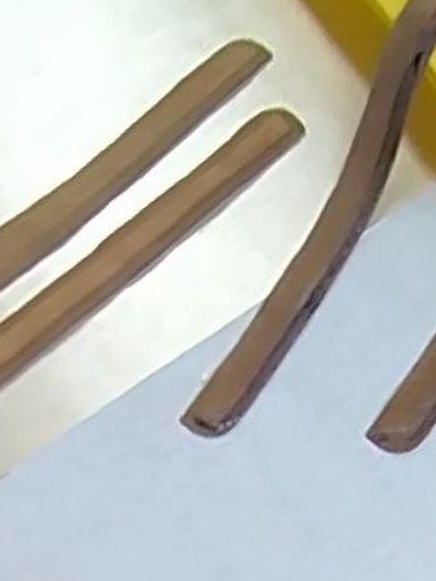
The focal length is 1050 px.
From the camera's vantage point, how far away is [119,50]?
1.483 feet

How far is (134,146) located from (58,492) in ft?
0.48

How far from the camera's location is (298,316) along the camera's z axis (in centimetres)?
38.7

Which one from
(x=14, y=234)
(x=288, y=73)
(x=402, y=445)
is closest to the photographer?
(x=402, y=445)

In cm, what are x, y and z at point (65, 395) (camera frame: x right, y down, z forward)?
(-5.5, 3.8, 37.7)

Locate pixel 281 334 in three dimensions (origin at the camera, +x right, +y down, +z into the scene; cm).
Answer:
(2.3, 1.6, 38.4)

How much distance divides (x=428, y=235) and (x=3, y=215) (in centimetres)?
16.3

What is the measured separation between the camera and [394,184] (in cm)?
41.4

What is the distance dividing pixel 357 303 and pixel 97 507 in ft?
0.40

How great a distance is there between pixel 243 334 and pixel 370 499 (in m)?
0.08

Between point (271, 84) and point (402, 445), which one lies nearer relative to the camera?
point (402, 445)

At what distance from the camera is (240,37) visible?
0.45 m

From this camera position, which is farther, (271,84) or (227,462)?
(271,84)

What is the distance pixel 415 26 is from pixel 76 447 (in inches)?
7.90

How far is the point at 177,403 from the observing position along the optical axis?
373 mm

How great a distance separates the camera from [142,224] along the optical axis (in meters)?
0.41

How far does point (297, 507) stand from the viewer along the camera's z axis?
1.160 feet

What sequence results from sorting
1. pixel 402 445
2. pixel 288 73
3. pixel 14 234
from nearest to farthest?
pixel 402 445 < pixel 14 234 < pixel 288 73

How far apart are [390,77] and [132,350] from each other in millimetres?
141

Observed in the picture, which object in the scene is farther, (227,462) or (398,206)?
(398,206)

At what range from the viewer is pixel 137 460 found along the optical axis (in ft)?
1.19

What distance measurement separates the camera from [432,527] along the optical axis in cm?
34.7

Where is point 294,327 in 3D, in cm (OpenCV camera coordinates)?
(2.8, 1.4, 38.5)
